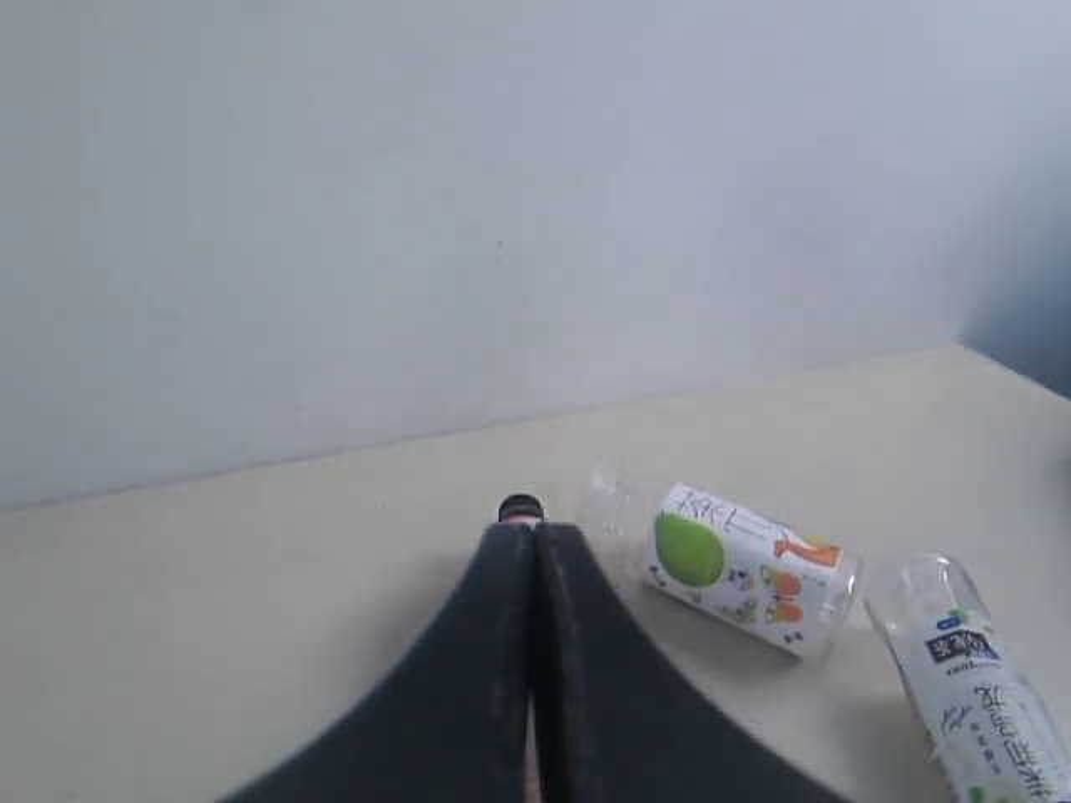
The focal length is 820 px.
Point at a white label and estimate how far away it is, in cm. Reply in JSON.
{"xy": [723, 559], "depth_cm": 51.1}
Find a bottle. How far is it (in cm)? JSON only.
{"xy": [998, 751], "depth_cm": 40.2}
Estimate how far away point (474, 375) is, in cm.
67.1
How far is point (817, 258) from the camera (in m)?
0.79
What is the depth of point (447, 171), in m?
0.57
